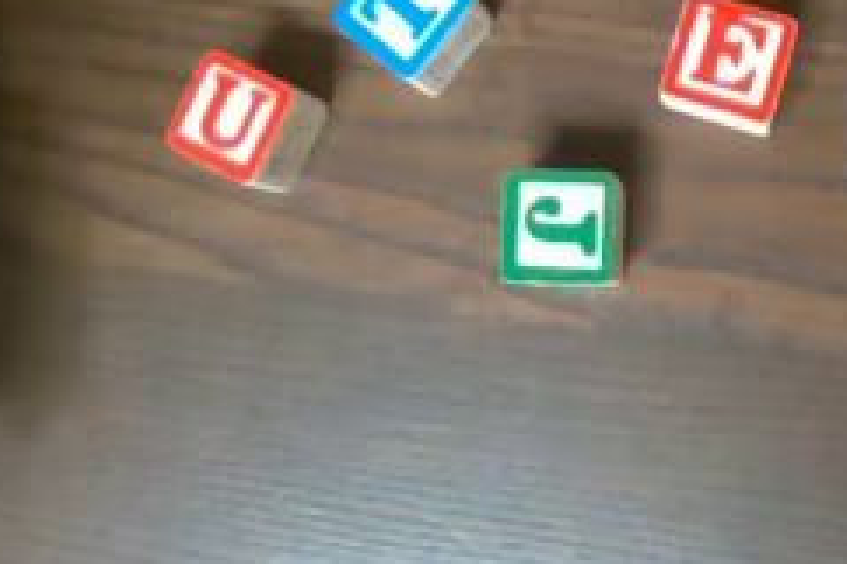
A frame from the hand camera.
The red-faced cube at <733, 36> appears at a camera distance of 29.8 cm.
In reality, the red-faced cube at <733, 36> is 3.0 cm wide.
